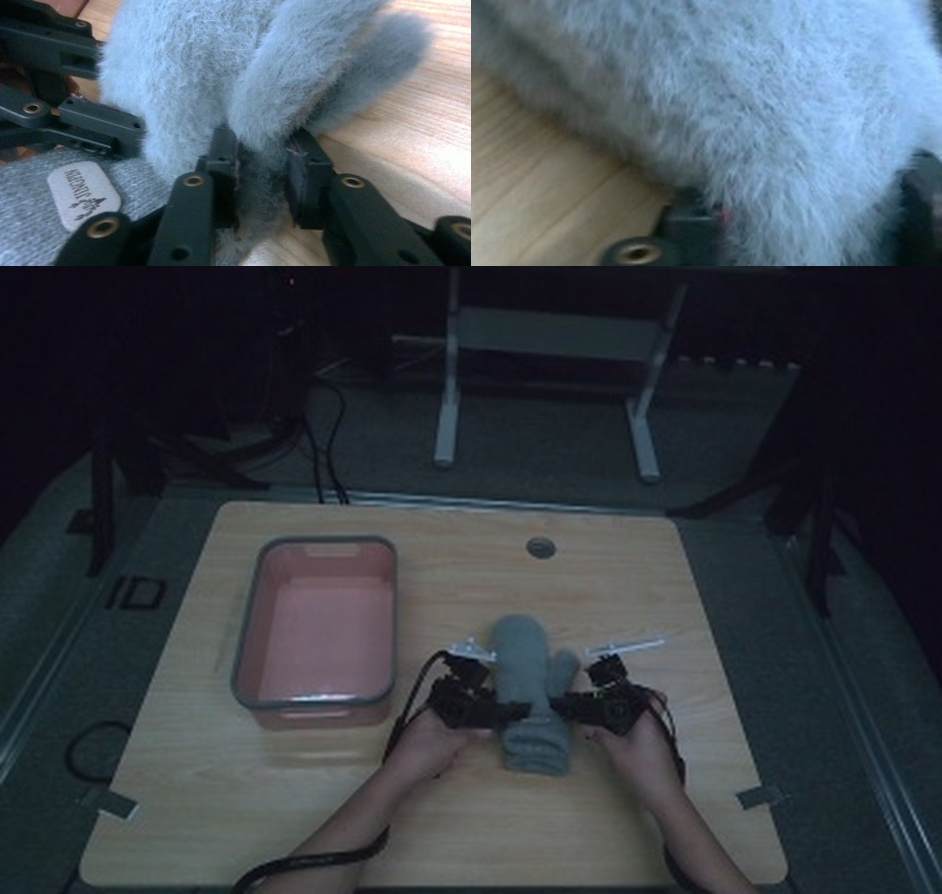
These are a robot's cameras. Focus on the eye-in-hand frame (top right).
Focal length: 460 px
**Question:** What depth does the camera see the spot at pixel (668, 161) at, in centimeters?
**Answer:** Somewhere near 8.5 centimeters.

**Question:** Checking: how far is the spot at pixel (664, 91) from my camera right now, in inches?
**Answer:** Looks like 3.1 inches.

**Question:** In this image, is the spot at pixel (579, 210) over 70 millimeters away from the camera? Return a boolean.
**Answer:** true

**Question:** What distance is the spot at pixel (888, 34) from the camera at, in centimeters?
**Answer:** 8.8 centimeters from the camera.

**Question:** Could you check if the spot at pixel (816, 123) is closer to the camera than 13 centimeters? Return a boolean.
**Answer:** true

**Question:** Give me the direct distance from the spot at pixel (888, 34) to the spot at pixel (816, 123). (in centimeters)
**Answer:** Straight line: 2.5 centimeters.

